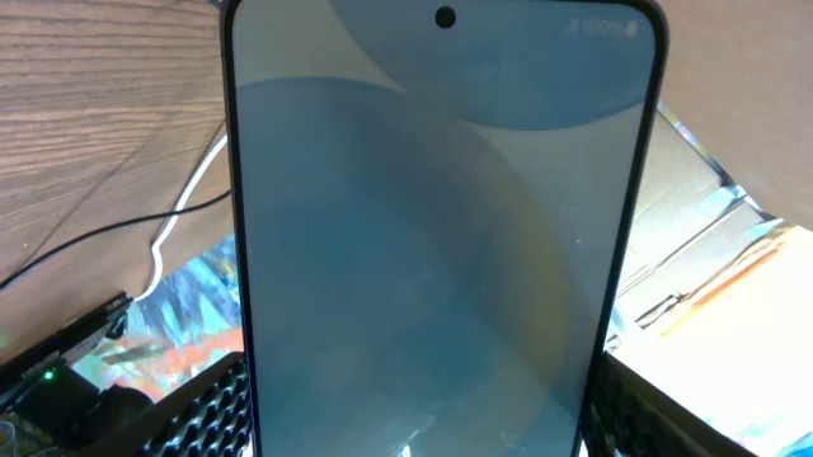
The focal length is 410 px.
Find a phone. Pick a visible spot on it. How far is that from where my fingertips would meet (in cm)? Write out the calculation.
Where the fingertips would meet: at (403, 375), depth ≈ 9.5 cm
Phone: at (441, 122), depth ≈ 7.1 cm
Forward = object depth - fingertip depth = 7.1 - 9.5 = -2.4 cm
Right of the fingertips ≈ 0.7 cm
Down from the fingertips ≈ -5.2 cm
Straight-line distance = sqrt(forward^2 + right^2 + down^2) = sqrt((-2.4)^2 + 0.7^2 + (-5.2)^2) = 5.8 cm
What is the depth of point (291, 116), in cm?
7.2
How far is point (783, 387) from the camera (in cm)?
91.9
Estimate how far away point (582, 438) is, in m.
0.091
